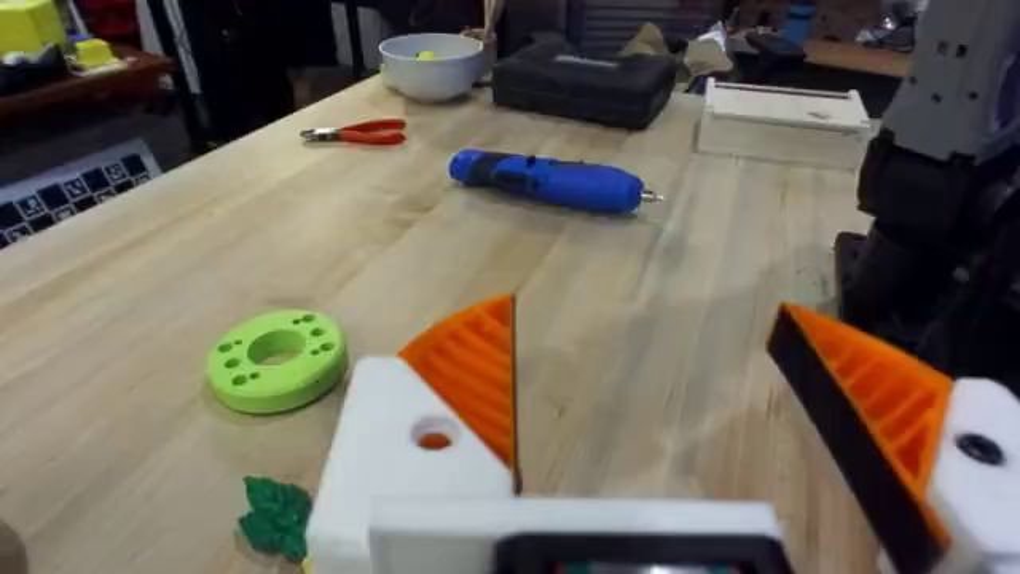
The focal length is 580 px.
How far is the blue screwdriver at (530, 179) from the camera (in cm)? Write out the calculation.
Real size ≈ 23.0 cm
Edges: (449, 168), (662, 197)
Apparent size = √((662 - 449)² + (197 - 168)²) = 215 px
Depth = focal length × real size / apparent size = 580 × 23.0 / 215 = 62.0 cm
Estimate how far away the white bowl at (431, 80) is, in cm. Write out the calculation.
Real size ≈ 13.9 cm
Edges: (383, 67), (480, 67)
Apparent size = 480 - 383 = 97 px
Depth = focal length × real size / apparent size = 580 × 13.9 / 97 = 83.1 cm
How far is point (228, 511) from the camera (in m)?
0.318
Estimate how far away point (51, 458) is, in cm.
34.5
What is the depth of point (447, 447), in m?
0.136
